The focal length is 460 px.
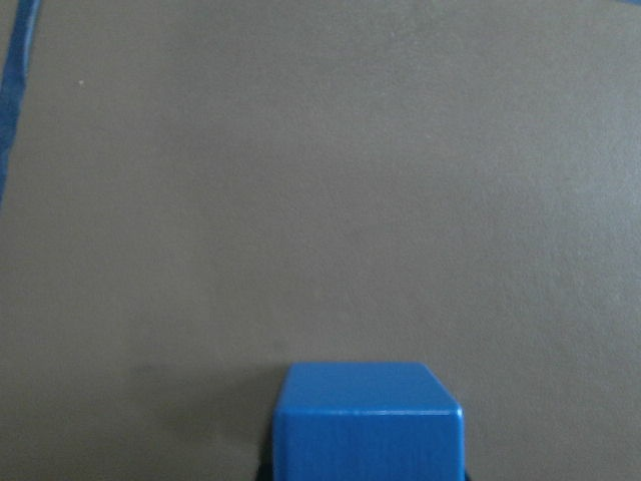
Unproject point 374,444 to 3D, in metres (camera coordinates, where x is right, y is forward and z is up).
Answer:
(0.013, 0.113, -0.050)

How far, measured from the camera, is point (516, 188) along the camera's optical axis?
17.3 centimetres

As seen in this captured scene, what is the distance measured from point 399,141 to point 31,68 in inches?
5.46

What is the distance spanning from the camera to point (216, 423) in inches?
6.63

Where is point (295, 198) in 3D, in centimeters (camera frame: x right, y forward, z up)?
(-1.0, 17.1, 1.5)

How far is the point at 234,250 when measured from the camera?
170mm

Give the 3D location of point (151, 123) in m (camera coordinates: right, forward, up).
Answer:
(-0.063, 0.171, 0.043)

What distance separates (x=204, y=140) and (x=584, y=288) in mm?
151

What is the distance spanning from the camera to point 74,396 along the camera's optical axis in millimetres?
168

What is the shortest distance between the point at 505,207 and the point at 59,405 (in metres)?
0.179

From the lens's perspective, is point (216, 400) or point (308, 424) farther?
point (216, 400)

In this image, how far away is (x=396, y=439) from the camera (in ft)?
0.370

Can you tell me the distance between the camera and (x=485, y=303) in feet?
0.564

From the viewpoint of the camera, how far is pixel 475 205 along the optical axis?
0.567 feet

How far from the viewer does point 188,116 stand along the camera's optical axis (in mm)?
171

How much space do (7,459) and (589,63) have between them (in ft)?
0.853

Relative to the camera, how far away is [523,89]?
0.572 feet

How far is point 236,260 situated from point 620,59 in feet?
0.536

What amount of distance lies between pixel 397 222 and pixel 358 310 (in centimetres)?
3.5
